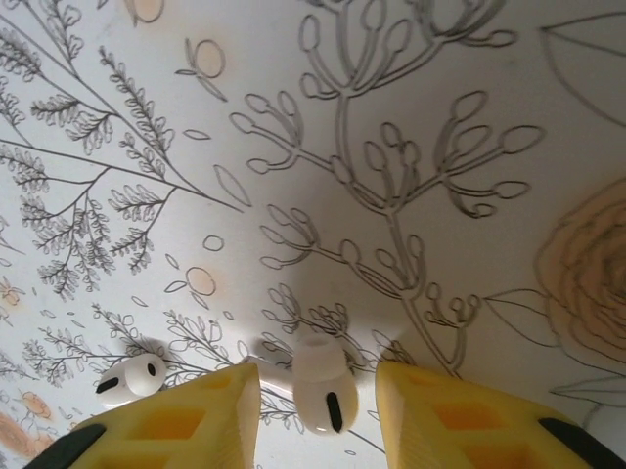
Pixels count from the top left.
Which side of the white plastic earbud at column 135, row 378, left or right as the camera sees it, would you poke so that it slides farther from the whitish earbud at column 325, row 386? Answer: right
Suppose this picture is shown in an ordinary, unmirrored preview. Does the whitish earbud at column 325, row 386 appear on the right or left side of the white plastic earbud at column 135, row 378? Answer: right
